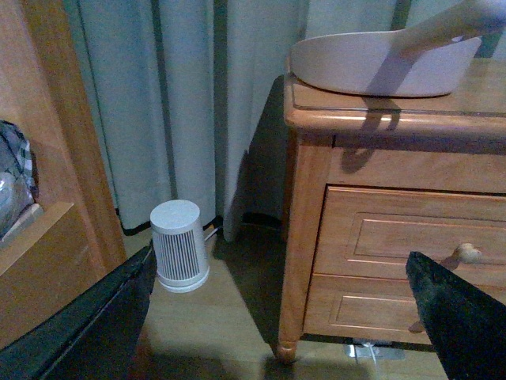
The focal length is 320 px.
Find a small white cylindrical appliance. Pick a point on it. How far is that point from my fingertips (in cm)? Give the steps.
Where the fingertips would meet: at (279, 260), depth ≈ 10.2 cm
Small white cylindrical appliance: at (179, 245), depth ≈ 71.3 cm
Forward = object depth − fingertip depth = 71.3 − 10.2 = 61.1 cm
Right of the fingertips ≈ -17.2 cm
Down from the fingertips ≈ 9.6 cm
Distance = √(forward² + right² + down²) = √(61.1² + (-17.2)² + 9.6²) = 64.2 cm
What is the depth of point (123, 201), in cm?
85.8
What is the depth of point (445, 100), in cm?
34.9
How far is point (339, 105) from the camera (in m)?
0.330
